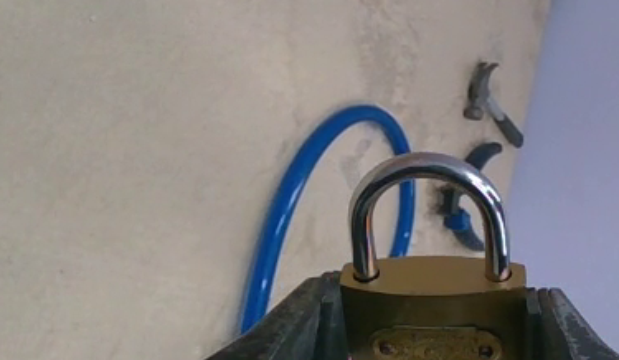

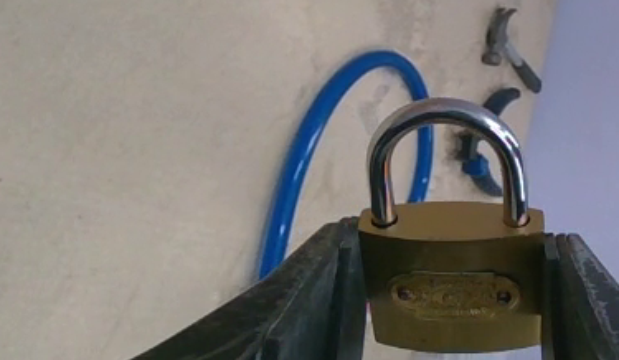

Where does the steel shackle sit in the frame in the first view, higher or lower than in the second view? lower
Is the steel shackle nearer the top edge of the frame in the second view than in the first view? yes
